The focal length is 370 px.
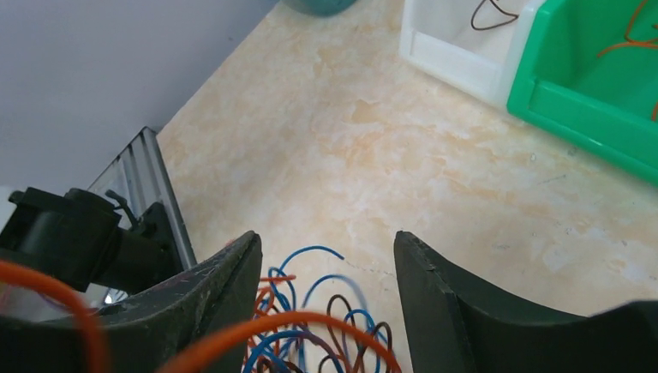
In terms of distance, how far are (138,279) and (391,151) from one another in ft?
0.98

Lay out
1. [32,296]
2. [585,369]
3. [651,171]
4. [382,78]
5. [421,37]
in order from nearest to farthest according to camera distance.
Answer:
[585,369], [651,171], [421,37], [382,78], [32,296]

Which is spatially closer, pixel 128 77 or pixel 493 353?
pixel 493 353

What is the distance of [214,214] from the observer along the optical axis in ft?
1.43

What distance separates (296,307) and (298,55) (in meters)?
0.33

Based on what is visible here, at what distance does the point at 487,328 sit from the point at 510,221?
20.9 centimetres

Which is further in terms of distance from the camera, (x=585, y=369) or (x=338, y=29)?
(x=338, y=29)

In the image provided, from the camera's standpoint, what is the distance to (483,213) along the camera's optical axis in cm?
26.0

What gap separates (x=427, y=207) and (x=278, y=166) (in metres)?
0.18

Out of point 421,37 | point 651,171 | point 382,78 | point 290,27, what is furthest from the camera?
point 290,27

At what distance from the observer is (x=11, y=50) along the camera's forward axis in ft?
1.68

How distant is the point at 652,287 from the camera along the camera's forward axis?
19.1 centimetres

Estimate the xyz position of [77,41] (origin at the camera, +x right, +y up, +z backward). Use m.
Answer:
(-0.362, 0.209, -0.538)

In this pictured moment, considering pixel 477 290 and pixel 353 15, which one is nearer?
pixel 477 290

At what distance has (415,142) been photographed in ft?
1.05

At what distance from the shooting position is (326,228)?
334mm

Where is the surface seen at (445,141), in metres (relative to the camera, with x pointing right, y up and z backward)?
(0.097, 0.038, -0.303)

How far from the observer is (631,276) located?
19.8 centimetres

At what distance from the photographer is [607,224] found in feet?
0.70

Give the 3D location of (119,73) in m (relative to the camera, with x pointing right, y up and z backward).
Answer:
(-0.328, 0.178, -0.586)

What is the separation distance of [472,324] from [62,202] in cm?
38.3

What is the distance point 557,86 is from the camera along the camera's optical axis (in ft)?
0.73

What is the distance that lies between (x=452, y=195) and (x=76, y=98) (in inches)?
23.11
